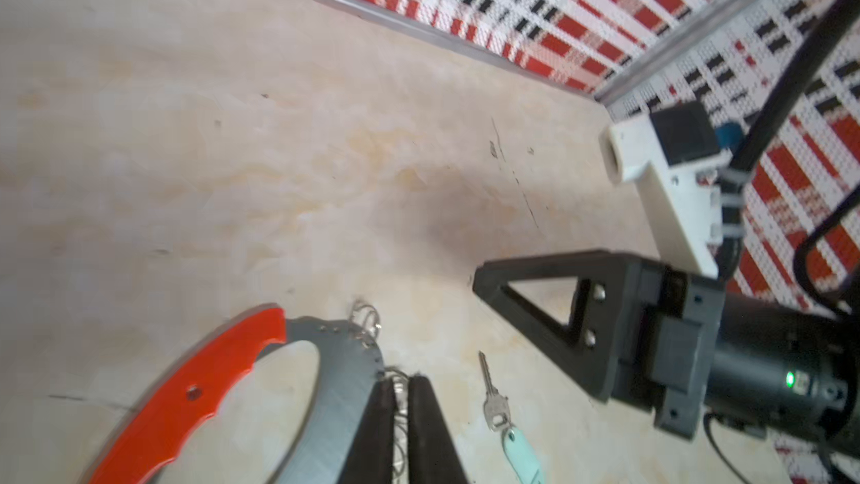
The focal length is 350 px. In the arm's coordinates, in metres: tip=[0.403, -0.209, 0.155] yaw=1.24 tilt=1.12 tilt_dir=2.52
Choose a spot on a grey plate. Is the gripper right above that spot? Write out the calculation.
Grey plate: pixel (328, 377)
Going straight down, the gripper lands at: (273, 423)
Offset right in the picture ≈ 0.030 m
Offset up in the picture ≈ 0.025 m
Picture right, in the arm's axes = (cos(yaw), sin(yaw)) = (cos(1.24), sin(1.24)) = (0.325, 0.946)
Picture up, in the arm's axes = (-sin(yaw), cos(yaw)) = (-0.946, 0.325)
Move = offset right × picture right + offset up × picture up = 0.030 × (0.325, 0.946) + 0.025 × (-0.946, 0.325) = (-0.014, 0.037) m
Goal = tip + move = (0.403, -0.209) + (-0.014, 0.037) = (0.389, -0.172) m
Distance to move = √((-0.014)² + 0.037²) = 0.040 m
Lined up (within 0.02 m)? 0.040 ≥ 0.02, so no
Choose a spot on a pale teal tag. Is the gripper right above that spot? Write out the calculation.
Pale teal tag: pixel (523, 456)
Going straight down, the gripper lands at: (273, 423)
Offset right in the picture ≈ 0.191 m
Offset up in the picture ≈ -0.019 m
Picture right, in the arm's axes = (cos(yaw), sin(yaw)) = (cos(1.24), sin(1.24)) = (0.325, 0.946)
Picture up, in the arm's axes = (-sin(yaw), cos(yaw)) = (-0.946, 0.325)
Move = offset right × picture right + offset up × picture up = 0.191 × (0.325, 0.946) + (-0.019) × (-0.946, 0.325) = (0.080, 0.175) m
Goal = tip + move = (0.403, -0.209) + (0.080, 0.175) = (0.483, -0.034) m
Distance to move = √(0.080² + 0.175²) = 0.192 m
Lined up (within 0.02 m)? 0.192 ≥ 0.02, so no
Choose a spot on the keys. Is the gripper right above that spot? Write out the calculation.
Keys: pixel (494, 395)
Going straight down, the gripper lands at: (273, 423)
Offset right in the picture ≈ 0.171 m
Offset up in the picture ≈ 0.021 m
Picture right, in the arm's axes = (cos(yaw), sin(yaw)) = (cos(1.24), sin(1.24)) = (0.325, 0.946)
Picture up, in the arm's axes = (-sin(yaw), cos(yaw)) = (-0.946, 0.325)
Move = offset right × picture right + offset up × picture up = 0.171 × (0.325, 0.946) + 0.021 × (-0.946, 0.325) = (0.036, 0.169) m
Goal = tip + move = (0.403, -0.209) + (0.036, 0.169) = (0.439, -0.040) m
Distance to move = √(0.036² + 0.169²) = 0.173 m
Lined up (within 0.02 m)? 0.173 ≥ 0.02, so no
